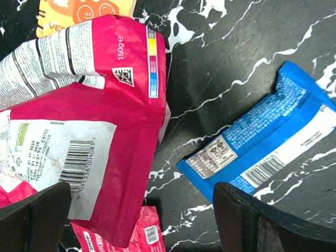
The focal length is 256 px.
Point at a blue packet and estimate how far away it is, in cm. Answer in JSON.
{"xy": [265, 138], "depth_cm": 19.0}
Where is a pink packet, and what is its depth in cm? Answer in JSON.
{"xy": [123, 243], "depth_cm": 13.3}
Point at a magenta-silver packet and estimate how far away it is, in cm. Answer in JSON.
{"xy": [104, 124], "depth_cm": 16.7}
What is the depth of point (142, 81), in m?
0.181
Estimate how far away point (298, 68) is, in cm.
18.9
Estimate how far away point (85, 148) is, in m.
0.159
